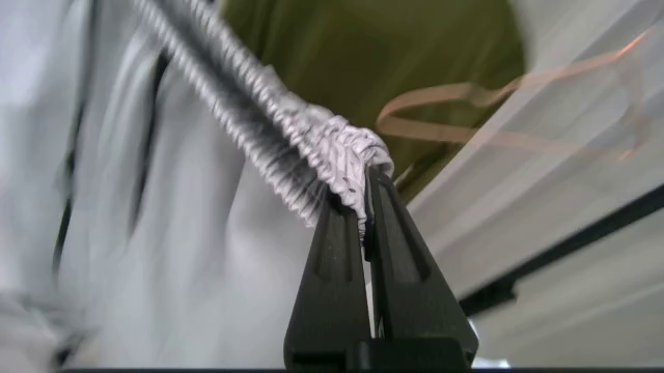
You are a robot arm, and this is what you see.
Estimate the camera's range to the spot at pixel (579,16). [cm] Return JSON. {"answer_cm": 78.6}
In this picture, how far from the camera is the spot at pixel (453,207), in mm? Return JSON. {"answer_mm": 1182}
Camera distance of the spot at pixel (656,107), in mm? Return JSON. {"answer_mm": 774}
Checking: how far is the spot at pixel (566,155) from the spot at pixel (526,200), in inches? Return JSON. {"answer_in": 7.1}
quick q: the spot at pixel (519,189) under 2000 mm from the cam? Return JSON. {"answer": true}
